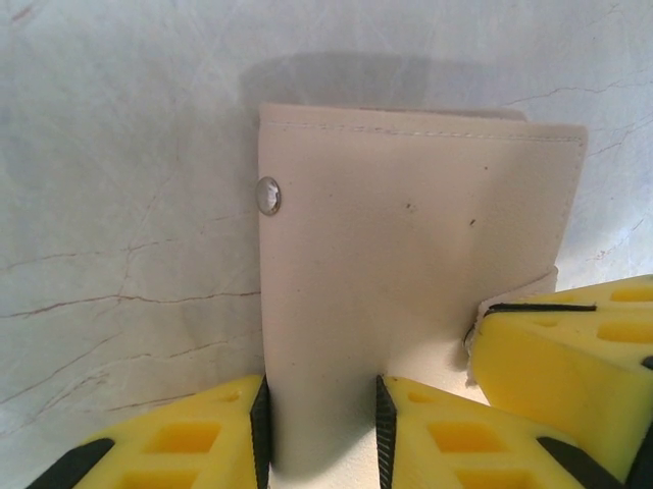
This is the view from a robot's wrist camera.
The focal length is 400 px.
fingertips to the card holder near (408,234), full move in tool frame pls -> Shift 0.6 inches to the right, 1.6 inches up and 0.0 inches forward.
